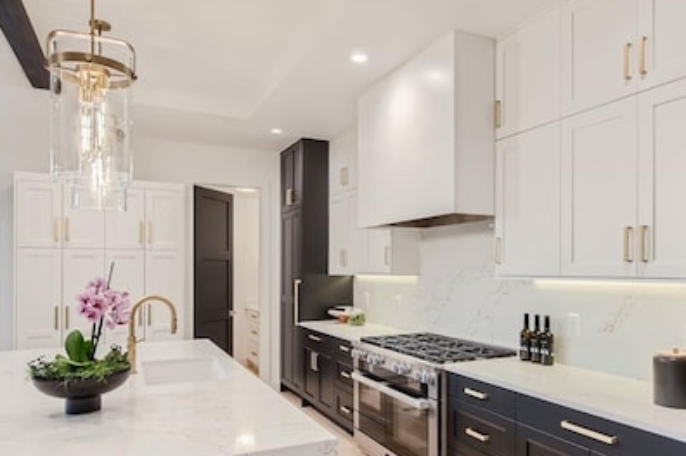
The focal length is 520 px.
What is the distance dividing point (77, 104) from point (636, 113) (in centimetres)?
234

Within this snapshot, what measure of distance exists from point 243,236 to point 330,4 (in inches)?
199

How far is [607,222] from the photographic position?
7.25 ft

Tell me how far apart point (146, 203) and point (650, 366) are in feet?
13.9

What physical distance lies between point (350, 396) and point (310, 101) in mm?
2313

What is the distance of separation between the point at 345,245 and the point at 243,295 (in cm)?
303

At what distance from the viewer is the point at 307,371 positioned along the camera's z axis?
16.4 ft

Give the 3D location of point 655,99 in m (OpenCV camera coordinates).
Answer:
(1.26, -0.51, 2.02)

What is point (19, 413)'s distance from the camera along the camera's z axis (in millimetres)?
1768

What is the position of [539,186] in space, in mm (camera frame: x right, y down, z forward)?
(1011, -211, 2607)

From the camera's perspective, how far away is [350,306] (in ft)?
17.9

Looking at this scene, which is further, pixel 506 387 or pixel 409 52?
pixel 409 52

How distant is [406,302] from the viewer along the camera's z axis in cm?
441

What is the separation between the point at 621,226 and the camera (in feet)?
7.02

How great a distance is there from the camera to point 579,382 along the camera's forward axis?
7.51ft

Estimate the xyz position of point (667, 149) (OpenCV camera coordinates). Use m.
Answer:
(1.28, -0.31, 1.96)

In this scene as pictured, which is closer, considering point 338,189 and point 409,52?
point 409,52

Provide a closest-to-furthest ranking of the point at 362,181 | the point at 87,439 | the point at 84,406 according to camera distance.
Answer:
the point at 87,439 < the point at 84,406 < the point at 362,181

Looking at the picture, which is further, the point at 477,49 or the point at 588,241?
the point at 477,49

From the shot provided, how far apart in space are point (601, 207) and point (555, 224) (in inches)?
11.2

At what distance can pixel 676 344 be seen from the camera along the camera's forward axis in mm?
2133

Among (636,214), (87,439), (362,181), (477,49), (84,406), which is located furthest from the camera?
(362,181)

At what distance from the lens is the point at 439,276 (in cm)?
393
